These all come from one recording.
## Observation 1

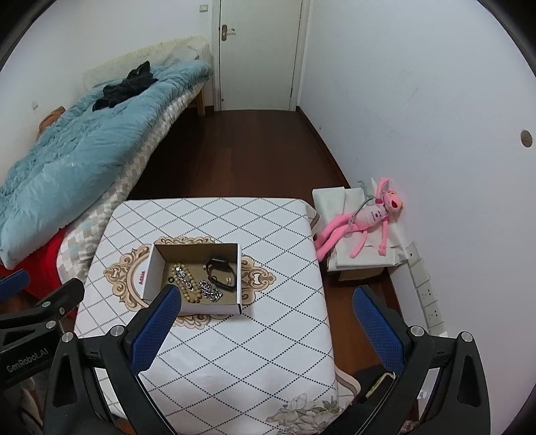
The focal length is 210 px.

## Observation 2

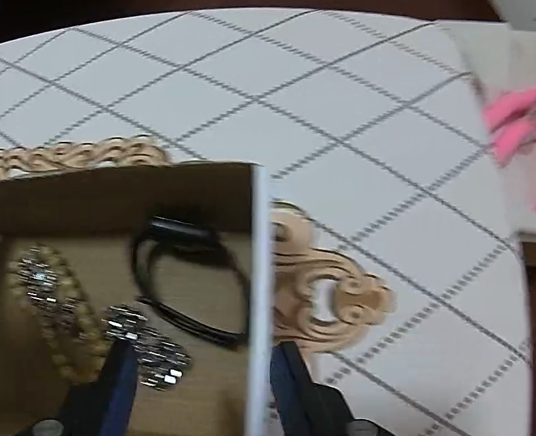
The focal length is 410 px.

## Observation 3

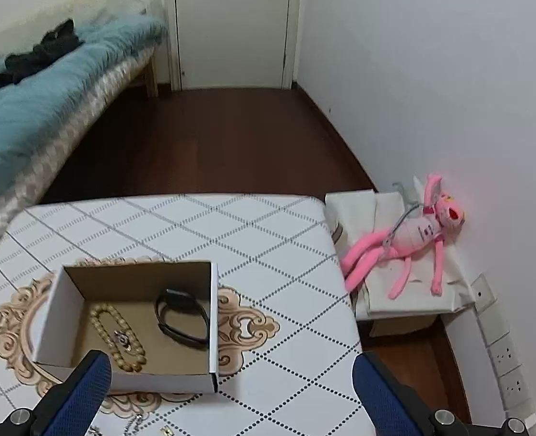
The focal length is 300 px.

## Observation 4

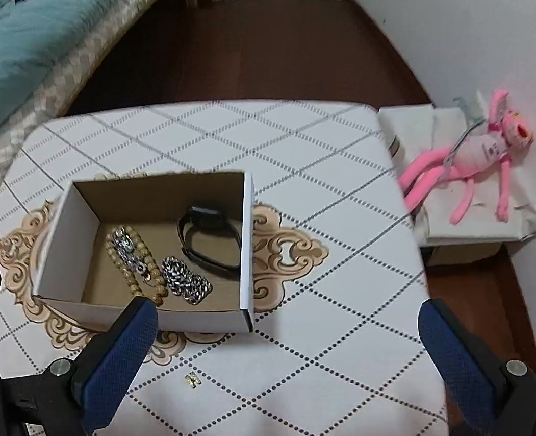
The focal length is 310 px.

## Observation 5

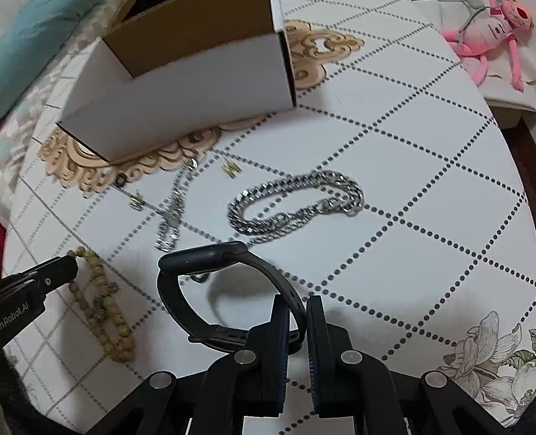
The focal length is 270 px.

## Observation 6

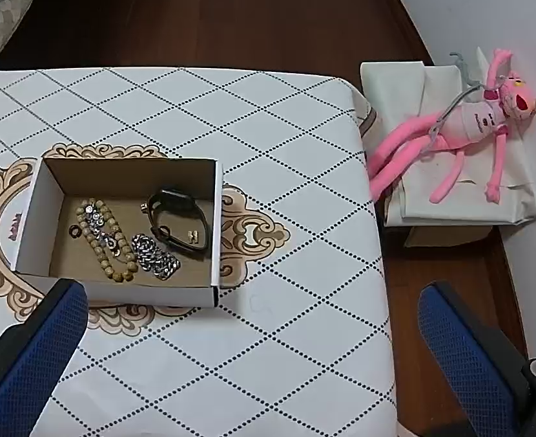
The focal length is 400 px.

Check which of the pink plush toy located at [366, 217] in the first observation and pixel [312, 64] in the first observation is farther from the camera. pixel [312, 64] in the first observation
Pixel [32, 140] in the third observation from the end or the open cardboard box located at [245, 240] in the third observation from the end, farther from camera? pixel [32, 140] in the third observation from the end
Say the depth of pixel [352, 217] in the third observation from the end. about 0.313 m
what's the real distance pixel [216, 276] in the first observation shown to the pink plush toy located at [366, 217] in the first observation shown about 0.656 m
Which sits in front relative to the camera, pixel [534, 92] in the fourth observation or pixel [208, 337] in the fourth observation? pixel [208, 337] in the fourth observation
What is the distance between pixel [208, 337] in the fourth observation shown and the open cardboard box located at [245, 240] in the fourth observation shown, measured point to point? about 0.097 m
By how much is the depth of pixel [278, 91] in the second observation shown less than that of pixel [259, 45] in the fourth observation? 1.100 m
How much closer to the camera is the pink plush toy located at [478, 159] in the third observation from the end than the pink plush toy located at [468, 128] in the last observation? 0.138 m
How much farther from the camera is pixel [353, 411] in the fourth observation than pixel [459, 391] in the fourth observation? about 0.144 m
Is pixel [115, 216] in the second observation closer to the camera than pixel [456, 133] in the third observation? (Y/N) Y
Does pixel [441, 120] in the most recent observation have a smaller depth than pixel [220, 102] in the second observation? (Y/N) N
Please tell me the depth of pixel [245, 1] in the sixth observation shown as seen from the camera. about 1.257 m
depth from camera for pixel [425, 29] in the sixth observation about 1.098 m
